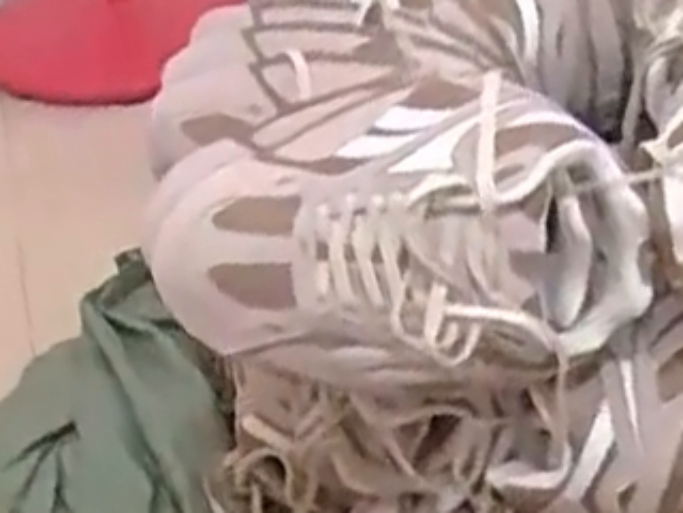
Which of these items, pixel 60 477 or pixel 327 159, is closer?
pixel 327 159

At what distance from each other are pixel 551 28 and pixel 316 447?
0.328 metres

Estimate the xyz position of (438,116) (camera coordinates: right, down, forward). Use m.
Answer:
(0.052, -0.076, 0.687)

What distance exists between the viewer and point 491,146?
665 mm

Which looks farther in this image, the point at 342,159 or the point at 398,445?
the point at 398,445

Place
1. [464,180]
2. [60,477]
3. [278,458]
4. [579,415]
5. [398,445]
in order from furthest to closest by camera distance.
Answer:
[60,477]
[278,458]
[398,445]
[579,415]
[464,180]

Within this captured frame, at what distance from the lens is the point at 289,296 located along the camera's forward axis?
715 millimetres

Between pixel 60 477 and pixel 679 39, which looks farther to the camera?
pixel 60 477

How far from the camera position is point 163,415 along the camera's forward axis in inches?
49.06

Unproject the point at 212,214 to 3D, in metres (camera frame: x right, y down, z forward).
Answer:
(-0.074, -0.024, 0.712)

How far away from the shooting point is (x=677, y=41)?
71.6 cm

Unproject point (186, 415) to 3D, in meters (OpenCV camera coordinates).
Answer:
(-0.153, 0.156, 1.242)

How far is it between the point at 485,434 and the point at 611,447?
4.74 inches

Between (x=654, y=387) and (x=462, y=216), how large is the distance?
154mm

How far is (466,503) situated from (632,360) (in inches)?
7.08

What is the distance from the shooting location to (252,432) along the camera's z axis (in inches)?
39.66

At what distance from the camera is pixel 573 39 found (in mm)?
821

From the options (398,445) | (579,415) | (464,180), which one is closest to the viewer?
(464,180)

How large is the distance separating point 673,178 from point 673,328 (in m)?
0.111

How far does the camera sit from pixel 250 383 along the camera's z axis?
1.019 metres

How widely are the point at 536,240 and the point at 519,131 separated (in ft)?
0.193

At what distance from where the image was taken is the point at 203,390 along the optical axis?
4.075 feet

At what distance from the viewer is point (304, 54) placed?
78.5 centimetres
